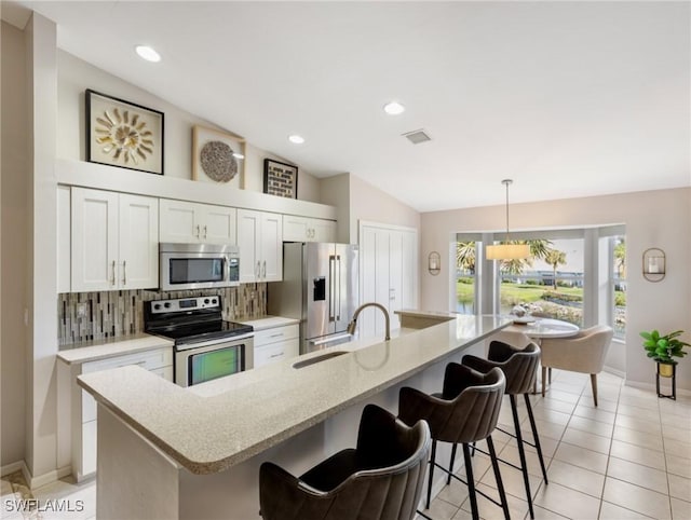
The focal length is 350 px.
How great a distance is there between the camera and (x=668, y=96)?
246cm

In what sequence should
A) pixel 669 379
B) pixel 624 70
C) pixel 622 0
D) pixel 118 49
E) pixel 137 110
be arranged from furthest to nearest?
pixel 669 379 → pixel 137 110 → pixel 118 49 → pixel 624 70 → pixel 622 0

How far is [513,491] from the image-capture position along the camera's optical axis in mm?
2299

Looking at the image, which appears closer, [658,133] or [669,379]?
[658,133]

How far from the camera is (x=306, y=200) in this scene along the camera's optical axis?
187 inches

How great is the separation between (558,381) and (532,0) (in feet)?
14.2

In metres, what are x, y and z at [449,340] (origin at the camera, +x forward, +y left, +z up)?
(2.08, -0.62, -0.48)

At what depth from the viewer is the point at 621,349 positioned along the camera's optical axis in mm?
4746

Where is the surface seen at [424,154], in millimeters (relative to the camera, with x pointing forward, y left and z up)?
(3844, -880, 1167)

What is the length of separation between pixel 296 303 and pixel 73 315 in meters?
2.00

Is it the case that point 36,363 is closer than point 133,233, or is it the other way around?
point 36,363

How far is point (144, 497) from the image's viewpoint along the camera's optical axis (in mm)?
1114

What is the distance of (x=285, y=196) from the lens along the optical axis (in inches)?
176

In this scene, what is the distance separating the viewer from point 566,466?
2.58 meters

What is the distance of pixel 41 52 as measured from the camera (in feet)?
7.87

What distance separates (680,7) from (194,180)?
374 centimetres

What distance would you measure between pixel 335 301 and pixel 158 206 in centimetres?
214

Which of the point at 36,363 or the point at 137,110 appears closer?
the point at 36,363

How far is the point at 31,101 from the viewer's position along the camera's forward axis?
7.82ft

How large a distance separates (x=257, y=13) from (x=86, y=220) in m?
1.94

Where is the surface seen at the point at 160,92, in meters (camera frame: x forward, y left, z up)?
(3.29, 1.75, 1.59)

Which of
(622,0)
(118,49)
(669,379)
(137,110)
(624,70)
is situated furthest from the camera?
(669,379)

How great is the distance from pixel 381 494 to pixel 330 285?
10.7ft
